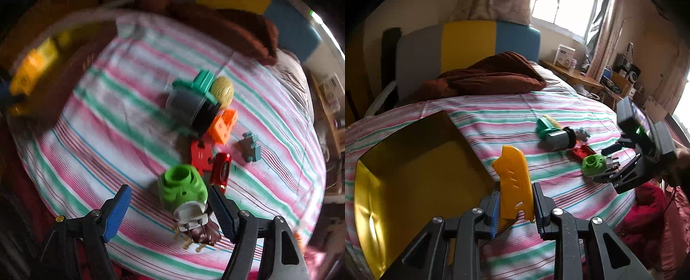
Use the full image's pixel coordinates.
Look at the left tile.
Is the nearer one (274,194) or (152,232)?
(152,232)

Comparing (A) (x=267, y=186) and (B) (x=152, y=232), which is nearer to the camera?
(B) (x=152, y=232)

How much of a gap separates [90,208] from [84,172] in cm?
5.3

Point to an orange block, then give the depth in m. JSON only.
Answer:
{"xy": [224, 127], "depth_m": 0.177}

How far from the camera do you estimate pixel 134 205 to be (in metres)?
0.160

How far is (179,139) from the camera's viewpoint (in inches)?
7.30

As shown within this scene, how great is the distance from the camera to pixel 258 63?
249 millimetres

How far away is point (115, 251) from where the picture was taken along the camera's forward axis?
141 mm

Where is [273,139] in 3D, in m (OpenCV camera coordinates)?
(0.216, -0.023, 0.213)

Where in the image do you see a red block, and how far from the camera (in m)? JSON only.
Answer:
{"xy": [200, 157], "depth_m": 0.172}

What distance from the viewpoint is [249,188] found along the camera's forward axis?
0.614 ft

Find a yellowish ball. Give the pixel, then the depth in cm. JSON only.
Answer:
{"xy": [223, 91], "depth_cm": 18.5}

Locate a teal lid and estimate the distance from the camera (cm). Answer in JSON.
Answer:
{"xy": [200, 84], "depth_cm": 17.2}

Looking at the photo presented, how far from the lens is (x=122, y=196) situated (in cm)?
9.9

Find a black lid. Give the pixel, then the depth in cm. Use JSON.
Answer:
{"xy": [190, 107], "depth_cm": 15.5}

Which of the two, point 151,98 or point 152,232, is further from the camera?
point 151,98

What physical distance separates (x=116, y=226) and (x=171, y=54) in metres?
0.282

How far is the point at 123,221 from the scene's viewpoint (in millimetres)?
154

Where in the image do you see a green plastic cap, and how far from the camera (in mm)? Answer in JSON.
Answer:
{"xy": [181, 189], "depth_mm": 122}

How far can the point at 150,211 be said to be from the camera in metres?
0.161

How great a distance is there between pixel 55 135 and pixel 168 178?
193 mm

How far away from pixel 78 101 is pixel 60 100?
38 mm

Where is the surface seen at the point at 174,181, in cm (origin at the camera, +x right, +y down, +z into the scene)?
(0.5, 3.1, 12.7)
